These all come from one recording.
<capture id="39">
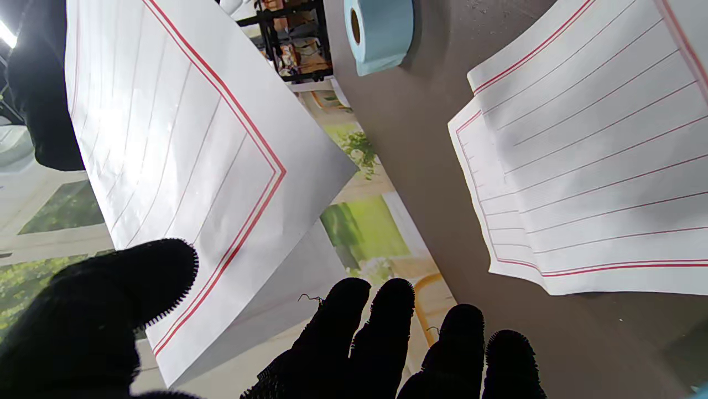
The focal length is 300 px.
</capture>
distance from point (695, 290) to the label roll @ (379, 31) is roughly 362 millimetres
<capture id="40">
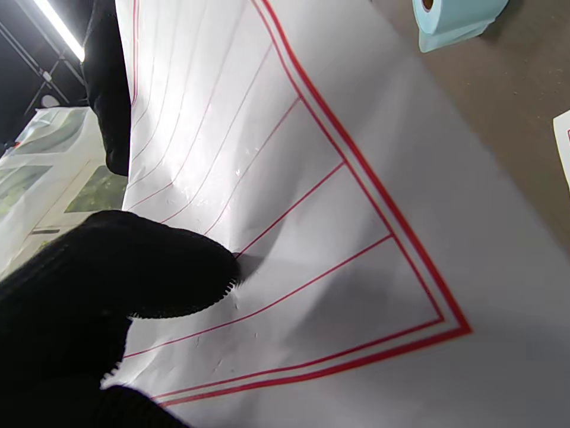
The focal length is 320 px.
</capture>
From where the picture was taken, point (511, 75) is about 328 millimetres away.
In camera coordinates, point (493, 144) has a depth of 383 millimetres.
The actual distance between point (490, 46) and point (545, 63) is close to 89 millimetres.
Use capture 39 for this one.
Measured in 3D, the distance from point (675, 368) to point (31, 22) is 432 millimetres.
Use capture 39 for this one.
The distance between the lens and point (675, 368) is 166 millimetres.
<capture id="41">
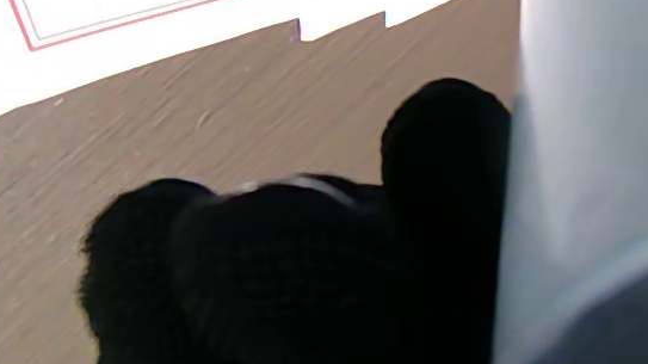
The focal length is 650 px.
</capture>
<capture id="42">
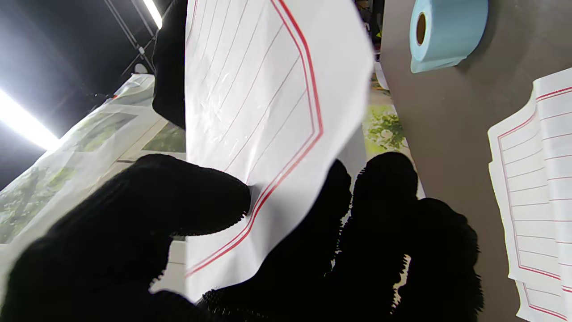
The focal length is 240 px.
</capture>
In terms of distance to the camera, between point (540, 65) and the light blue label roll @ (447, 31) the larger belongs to the light blue label roll @ (447, 31).
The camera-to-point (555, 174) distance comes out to 177 millimetres.
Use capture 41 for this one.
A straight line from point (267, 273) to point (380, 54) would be 231 millimetres long.
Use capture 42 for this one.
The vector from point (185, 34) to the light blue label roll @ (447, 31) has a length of 320 millimetres.
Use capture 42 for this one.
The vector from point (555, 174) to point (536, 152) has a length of 59 millimetres.
